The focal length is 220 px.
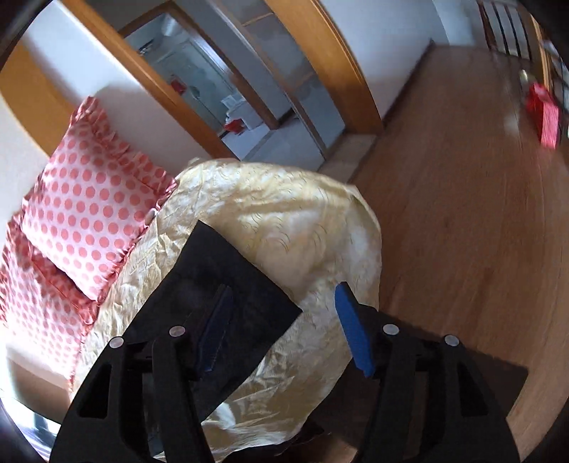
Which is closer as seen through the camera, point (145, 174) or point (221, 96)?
point (145, 174)

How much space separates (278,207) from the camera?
0.21m

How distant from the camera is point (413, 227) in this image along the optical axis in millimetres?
845

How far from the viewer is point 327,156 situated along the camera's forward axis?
1.45 metres

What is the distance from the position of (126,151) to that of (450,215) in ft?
4.00

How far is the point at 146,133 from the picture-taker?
522mm

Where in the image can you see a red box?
(544, 110)

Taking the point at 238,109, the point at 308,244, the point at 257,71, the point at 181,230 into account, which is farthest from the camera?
the point at 238,109

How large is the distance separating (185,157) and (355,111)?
1.17 m

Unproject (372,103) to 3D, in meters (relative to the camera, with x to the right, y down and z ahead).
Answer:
(0.558, -0.814, 1.138)

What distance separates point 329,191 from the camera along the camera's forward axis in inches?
7.13

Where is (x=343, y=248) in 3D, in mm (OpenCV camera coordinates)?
(47, 14, 171)

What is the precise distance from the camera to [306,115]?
4.076 feet

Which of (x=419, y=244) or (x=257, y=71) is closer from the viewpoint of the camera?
(x=419, y=244)

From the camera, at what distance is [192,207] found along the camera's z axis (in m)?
0.34

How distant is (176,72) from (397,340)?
4261mm

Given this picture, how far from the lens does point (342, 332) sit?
0.23 m

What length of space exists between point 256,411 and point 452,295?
78.4 centimetres
